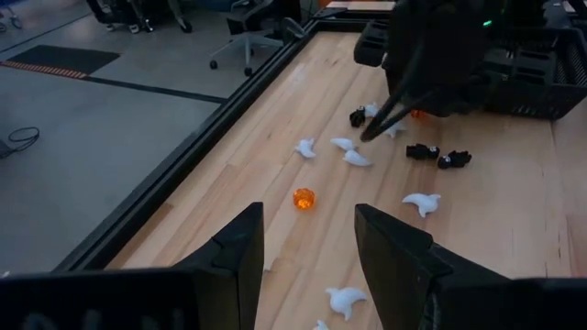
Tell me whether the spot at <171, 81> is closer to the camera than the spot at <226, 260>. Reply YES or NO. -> NO
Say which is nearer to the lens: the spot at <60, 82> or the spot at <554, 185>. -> The spot at <554, 185>
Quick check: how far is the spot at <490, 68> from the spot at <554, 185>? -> 0.131 m
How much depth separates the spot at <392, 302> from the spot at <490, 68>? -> 0.206 m
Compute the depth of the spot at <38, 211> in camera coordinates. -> 1.599 m
